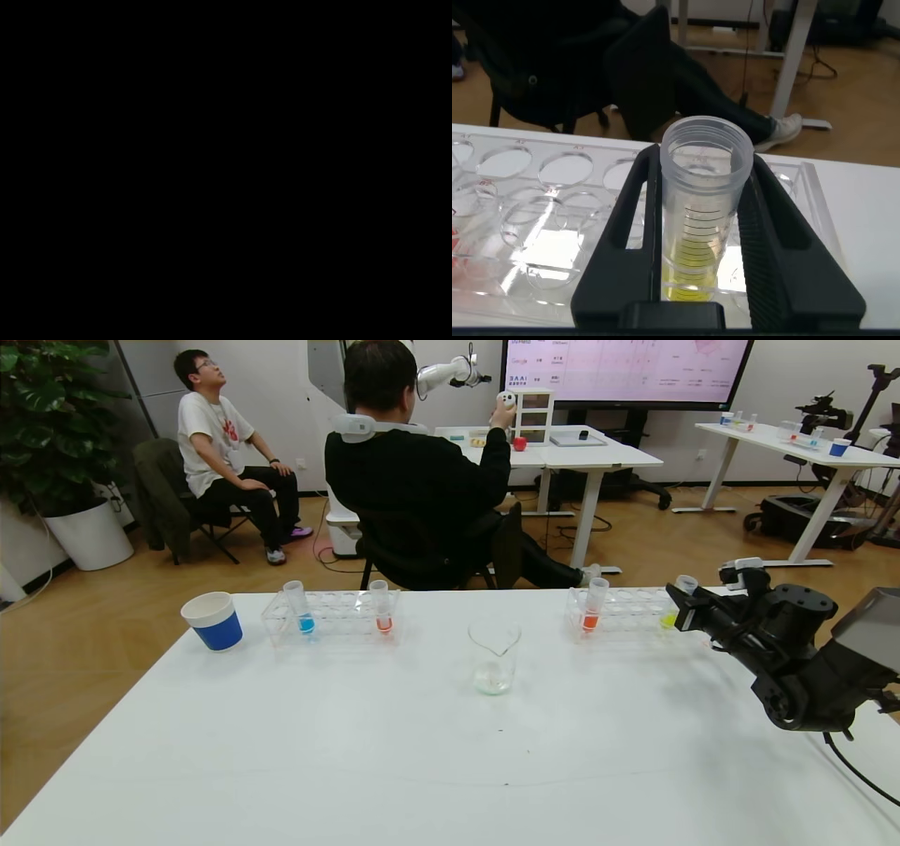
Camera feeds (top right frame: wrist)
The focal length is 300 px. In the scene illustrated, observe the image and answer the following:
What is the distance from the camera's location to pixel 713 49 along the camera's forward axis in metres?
2.377

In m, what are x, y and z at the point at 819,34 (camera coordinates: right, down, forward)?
(1.167, -1.090, 2.464)

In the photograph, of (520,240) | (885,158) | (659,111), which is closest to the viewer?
(520,240)

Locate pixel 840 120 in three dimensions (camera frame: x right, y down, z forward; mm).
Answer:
(897, -258, 1655)

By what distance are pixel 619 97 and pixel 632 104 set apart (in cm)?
5.6

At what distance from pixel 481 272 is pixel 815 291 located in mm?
196

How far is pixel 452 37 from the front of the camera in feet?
6.356

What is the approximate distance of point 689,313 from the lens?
0.255 ft

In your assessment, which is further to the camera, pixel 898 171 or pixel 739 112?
pixel 739 112

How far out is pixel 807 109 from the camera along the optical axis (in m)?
1.743

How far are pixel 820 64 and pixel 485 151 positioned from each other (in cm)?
245.3

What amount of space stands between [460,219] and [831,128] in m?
1.729

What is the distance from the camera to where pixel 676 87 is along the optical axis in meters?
1.046

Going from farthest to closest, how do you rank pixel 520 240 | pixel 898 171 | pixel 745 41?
1. pixel 745 41
2. pixel 898 171
3. pixel 520 240

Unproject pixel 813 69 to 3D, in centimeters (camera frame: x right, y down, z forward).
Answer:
(97.7, -69.8, 214.9)

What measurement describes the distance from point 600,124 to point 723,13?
1.905m

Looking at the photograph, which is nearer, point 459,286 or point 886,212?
point 459,286

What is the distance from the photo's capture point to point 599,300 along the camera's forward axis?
0.243 feet

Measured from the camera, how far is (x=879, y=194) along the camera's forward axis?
25.2cm

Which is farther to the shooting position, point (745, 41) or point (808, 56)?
point (745, 41)

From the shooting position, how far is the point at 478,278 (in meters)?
0.188

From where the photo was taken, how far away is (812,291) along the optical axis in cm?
7.4

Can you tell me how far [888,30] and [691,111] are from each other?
2.124 m
